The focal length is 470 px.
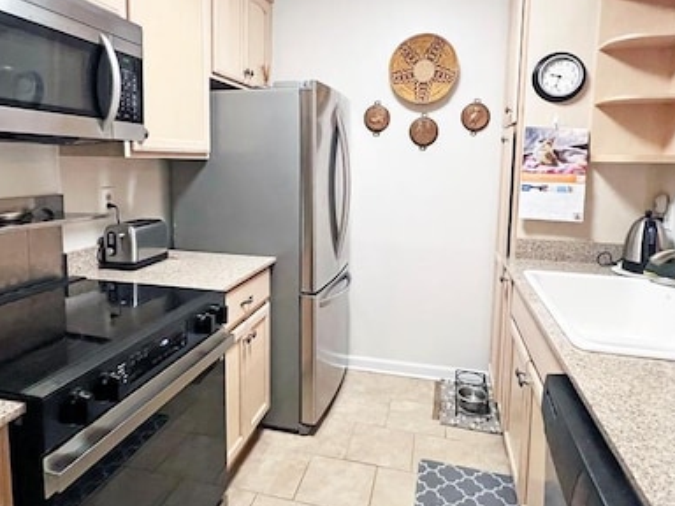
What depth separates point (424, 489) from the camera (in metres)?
2.04

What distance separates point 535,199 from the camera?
208cm

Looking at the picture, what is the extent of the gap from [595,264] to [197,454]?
177 centimetres

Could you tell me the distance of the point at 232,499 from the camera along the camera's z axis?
194 cm

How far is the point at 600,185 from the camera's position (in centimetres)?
209

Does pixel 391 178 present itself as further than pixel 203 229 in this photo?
Yes

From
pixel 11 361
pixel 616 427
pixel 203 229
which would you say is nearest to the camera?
pixel 616 427

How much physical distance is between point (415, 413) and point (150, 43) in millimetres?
2168

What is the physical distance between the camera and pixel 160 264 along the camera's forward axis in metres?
1.99

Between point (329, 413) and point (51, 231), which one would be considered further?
point (329, 413)

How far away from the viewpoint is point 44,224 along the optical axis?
1.42 m

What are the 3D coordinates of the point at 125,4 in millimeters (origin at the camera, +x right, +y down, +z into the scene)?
(-721, -847, 1483)

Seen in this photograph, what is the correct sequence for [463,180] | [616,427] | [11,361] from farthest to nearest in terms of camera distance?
[463,180], [11,361], [616,427]

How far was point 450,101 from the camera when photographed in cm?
265

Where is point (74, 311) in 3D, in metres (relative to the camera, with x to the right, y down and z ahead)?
(-0.79, 0.17, 1.39)

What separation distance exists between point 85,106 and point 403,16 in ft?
6.50

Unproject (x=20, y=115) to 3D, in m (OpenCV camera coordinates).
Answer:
(-0.77, -0.34, 1.07)

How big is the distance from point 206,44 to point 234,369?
1393 millimetres

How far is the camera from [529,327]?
5.35 feet

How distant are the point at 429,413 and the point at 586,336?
1.51 meters

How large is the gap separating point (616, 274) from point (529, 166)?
1.82 feet

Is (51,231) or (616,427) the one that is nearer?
(616,427)

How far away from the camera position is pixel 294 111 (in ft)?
6.60
